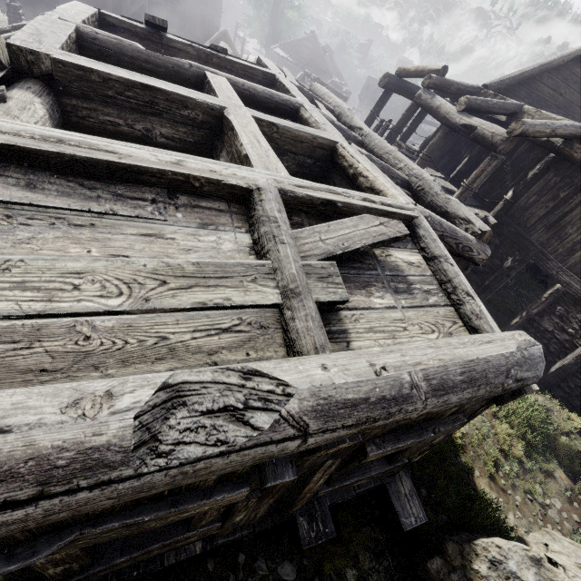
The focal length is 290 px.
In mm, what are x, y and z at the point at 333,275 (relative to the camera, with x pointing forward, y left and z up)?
(2570, -382, 133)

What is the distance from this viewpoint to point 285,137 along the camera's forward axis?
16.4 ft

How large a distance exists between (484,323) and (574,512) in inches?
242

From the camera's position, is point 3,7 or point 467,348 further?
point 3,7

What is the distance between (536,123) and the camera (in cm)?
765

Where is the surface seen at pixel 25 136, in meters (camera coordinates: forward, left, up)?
(2.11, 1.92, 1.12)

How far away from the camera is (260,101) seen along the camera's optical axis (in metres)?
6.24

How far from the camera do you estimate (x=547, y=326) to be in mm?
8555

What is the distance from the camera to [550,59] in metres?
11.2

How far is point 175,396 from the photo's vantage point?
1440 millimetres

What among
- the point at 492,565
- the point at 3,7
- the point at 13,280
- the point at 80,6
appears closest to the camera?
the point at 13,280

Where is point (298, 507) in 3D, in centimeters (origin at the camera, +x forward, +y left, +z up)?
(330, -9, -247)

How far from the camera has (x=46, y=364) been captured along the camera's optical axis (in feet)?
5.12

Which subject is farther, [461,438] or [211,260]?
[461,438]

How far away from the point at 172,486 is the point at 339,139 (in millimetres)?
5795

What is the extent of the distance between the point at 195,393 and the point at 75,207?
1.68 meters

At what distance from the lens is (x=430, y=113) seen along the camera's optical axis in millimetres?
10297

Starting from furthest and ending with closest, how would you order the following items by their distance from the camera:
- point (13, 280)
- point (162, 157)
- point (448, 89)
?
point (448, 89) > point (162, 157) > point (13, 280)

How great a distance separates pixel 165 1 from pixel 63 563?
4858 centimetres

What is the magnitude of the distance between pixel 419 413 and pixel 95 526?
6.83 ft

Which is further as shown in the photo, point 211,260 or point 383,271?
point 383,271

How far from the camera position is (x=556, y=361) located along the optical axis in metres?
8.36

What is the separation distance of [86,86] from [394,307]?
469 centimetres
